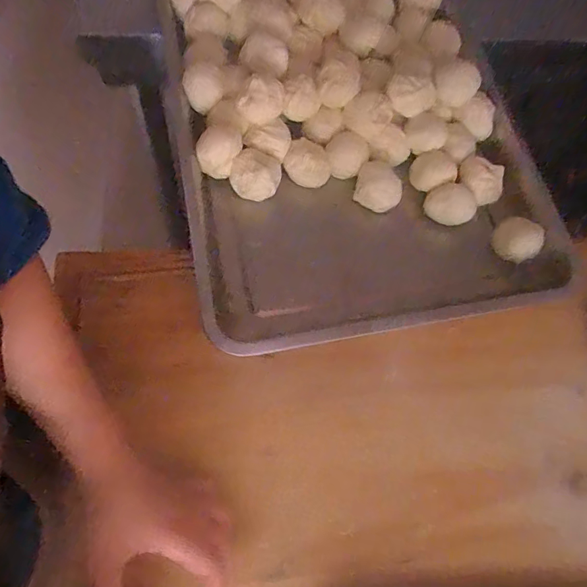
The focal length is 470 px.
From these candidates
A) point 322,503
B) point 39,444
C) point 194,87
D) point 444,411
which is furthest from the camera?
point 194,87

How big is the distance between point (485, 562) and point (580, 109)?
0.488m

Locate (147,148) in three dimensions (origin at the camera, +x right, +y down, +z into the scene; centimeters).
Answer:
(-15.8, -15.6, 50.8)

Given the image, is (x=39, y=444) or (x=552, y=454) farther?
(x=552, y=454)

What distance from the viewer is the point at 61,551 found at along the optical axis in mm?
323

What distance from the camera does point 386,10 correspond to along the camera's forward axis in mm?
639

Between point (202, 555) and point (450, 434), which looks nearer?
point (202, 555)

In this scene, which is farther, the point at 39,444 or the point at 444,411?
the point at 444,411

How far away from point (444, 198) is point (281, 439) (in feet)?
1.054

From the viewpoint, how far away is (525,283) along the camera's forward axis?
0.506 m

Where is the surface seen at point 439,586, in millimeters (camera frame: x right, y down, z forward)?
(123, 247, 398)

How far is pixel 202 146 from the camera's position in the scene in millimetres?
506

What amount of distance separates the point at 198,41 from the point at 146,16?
0.295ft

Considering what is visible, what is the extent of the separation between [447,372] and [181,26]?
510mm

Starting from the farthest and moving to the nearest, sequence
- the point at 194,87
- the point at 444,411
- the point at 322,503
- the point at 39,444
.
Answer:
1. the point at 194,87
2. the point at 444,411
3. the point at 322,503
4. the point at 39,444

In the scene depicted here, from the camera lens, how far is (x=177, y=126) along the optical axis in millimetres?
520

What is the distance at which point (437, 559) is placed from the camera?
0.411 meters

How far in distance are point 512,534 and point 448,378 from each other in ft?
0.488

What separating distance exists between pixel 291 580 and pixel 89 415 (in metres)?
0.217

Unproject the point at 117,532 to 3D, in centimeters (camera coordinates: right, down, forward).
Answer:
(-12.8, 17.4, 34.2)

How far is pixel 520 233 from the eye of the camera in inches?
20.46

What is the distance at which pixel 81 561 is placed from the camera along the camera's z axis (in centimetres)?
32.6

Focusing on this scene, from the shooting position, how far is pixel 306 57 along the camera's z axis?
1.873 feet
